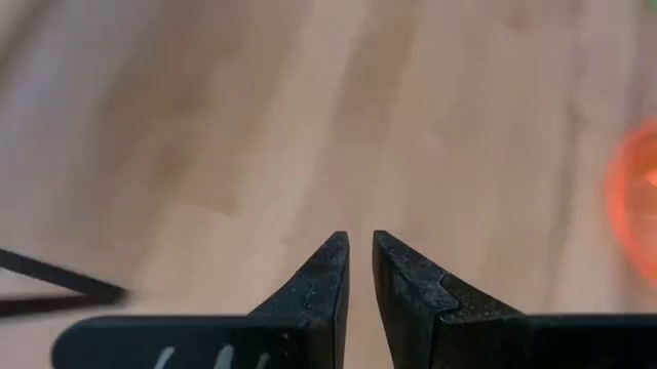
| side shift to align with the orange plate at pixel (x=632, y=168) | right: 9 inches |
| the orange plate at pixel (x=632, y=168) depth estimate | 10 inches |
